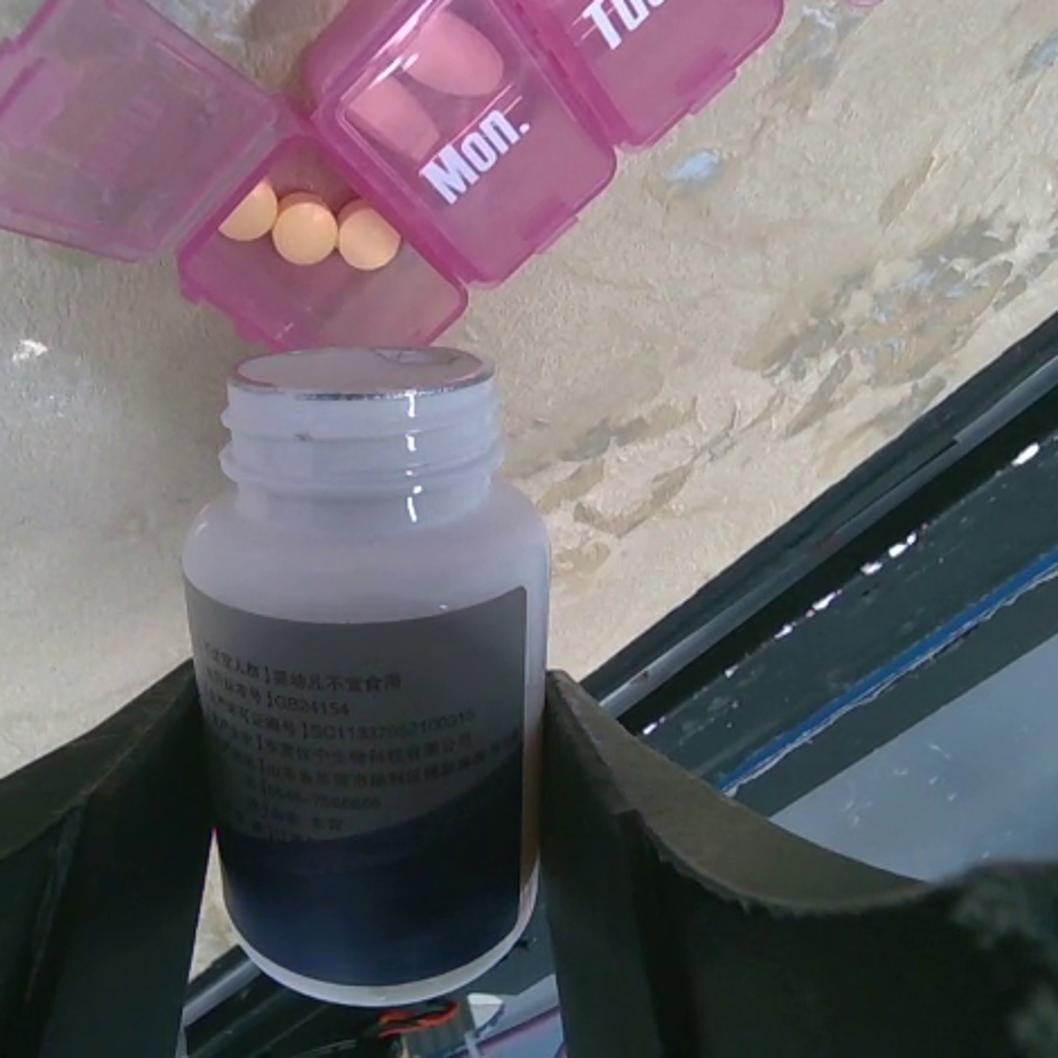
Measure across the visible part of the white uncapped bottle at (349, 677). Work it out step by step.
Physical size ≈ 4.6 cm
Edge pixels: (196, 677), (543, 677)
Apparent size = 543 − 196 = 347 px
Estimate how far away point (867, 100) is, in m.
0.155
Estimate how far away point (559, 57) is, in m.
0.112
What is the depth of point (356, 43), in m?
0.109
